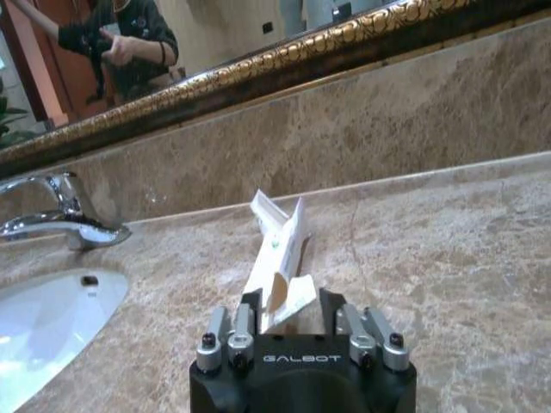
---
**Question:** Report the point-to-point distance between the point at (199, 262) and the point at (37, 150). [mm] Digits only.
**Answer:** 494

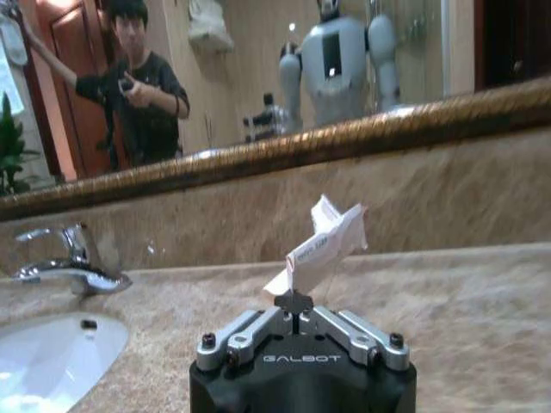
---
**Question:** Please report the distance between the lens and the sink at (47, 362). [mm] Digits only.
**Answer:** 394

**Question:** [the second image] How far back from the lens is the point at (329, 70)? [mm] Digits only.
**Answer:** 1193

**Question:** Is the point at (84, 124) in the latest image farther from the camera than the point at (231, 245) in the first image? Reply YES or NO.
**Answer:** YES

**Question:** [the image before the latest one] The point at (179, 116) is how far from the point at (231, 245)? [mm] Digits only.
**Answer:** 225

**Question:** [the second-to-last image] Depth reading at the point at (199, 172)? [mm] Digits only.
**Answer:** 517

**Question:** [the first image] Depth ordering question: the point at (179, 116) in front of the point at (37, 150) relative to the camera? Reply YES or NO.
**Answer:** YES

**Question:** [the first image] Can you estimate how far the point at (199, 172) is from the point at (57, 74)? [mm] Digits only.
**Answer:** 2241

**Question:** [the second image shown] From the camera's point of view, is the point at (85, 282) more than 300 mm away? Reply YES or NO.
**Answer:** YES

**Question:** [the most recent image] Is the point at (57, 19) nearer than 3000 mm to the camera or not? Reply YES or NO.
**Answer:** YES

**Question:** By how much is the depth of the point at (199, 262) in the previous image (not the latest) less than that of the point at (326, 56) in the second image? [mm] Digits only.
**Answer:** 821

